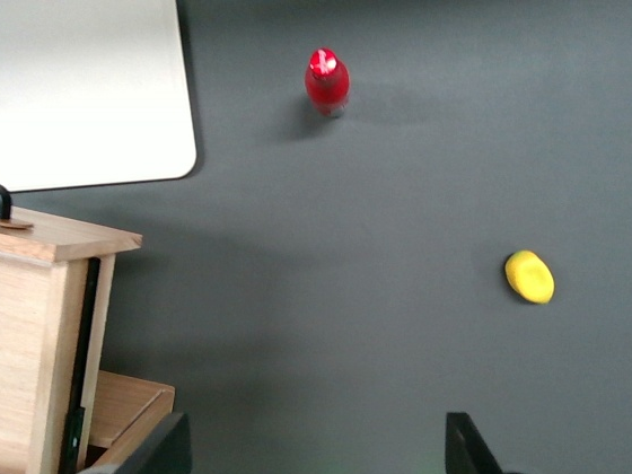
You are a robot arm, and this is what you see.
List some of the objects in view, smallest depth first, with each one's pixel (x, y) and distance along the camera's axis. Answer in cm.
red bottle: [326, 77], 43.5 cm
wooden box: [126, 410], 60.5 cm
yellow oval object: [526, 272], 61.3 cm

